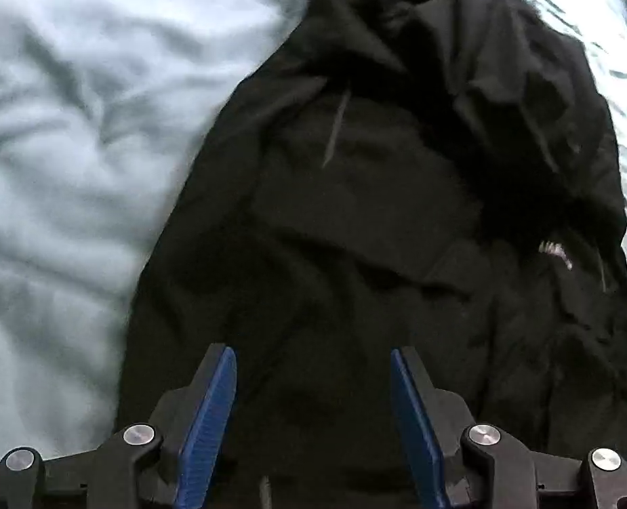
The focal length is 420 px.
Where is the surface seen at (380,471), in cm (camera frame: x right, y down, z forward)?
(4.0, 13.1, 22.7)

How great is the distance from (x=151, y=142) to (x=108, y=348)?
12.1 cm

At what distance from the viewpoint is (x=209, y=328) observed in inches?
8.27

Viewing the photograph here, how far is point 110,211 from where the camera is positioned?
0.702ft

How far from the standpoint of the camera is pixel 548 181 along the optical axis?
0.318 m

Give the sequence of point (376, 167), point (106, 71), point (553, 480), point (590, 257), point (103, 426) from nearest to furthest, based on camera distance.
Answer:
point (553, 480), point (103, 426), point (106, 71), point (376, 167), point (590, 257)

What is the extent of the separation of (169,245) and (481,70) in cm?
28.1

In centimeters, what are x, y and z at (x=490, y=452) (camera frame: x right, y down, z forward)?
(3.4, 3.9, 7.0)

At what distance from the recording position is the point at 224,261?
0.724ft

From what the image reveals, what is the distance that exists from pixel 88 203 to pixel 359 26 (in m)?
0.242

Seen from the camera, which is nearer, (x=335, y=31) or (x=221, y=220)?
(x=221, y=220)

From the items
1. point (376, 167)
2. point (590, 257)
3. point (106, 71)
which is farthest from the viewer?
point (590, 257)

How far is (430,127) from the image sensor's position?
1.064 ft

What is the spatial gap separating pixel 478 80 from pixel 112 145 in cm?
28.0

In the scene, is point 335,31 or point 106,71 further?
point 335,31

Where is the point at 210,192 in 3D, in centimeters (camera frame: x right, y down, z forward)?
(-5.7, -3.4, 22.6)

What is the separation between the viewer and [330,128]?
270 millimetres

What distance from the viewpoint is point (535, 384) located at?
1.001ft

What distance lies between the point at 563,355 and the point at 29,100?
1.517ft

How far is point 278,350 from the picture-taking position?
22.1 centimetres

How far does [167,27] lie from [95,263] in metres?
0.175

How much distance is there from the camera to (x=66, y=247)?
20.0cm
